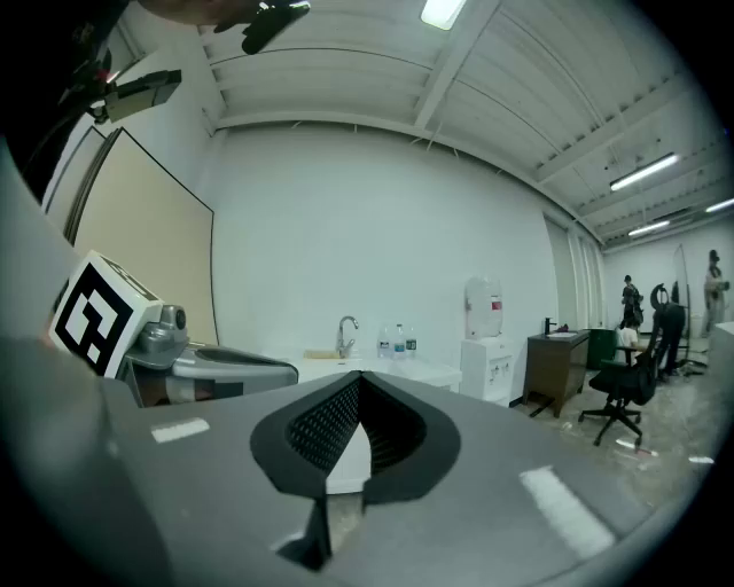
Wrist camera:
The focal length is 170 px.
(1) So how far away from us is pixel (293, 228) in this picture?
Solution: 1120 millimeters
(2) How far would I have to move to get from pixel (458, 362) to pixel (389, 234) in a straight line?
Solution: 1132 millimeters
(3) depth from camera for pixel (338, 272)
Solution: 1139 millimeters
